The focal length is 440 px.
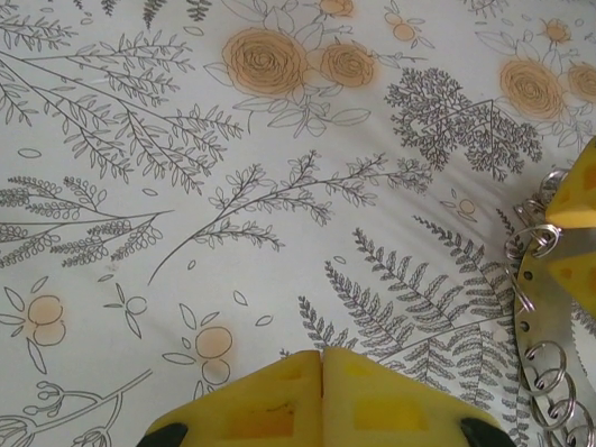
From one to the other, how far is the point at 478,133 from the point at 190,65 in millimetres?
143

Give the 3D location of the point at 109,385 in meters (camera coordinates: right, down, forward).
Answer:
(-0.063, 0.054, 0.149)

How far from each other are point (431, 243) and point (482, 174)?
0.05m

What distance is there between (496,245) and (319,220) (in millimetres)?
83

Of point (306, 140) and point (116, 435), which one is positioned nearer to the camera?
point (116, 435)

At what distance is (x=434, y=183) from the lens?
20.0cm

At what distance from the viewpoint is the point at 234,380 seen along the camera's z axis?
6.14 inches

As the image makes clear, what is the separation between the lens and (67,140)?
0.575 ft

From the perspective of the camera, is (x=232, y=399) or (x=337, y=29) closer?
(x=232, y=399)

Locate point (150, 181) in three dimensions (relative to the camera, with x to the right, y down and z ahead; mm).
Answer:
(-58, -17, 176)

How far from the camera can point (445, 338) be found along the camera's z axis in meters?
0.17

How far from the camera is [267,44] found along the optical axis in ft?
0.69

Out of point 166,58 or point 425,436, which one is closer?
point 425,436

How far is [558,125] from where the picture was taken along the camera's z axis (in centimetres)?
22.8

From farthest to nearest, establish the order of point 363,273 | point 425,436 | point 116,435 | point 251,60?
point 251,60 > point 363,273 > point 116,435 > point 425,436

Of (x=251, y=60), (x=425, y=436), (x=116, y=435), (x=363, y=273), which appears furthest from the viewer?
(x=251, y=60)

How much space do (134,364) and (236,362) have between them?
3.4 cm

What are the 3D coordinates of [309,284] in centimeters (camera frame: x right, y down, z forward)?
(0.5, 2.4, 17.3)

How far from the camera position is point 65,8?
0.20 meters

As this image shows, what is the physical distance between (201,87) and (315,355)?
14.6 centimetres

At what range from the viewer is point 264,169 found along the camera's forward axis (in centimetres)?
18.7

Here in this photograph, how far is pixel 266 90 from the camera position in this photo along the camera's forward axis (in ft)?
0.66

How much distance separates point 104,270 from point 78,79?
85mm
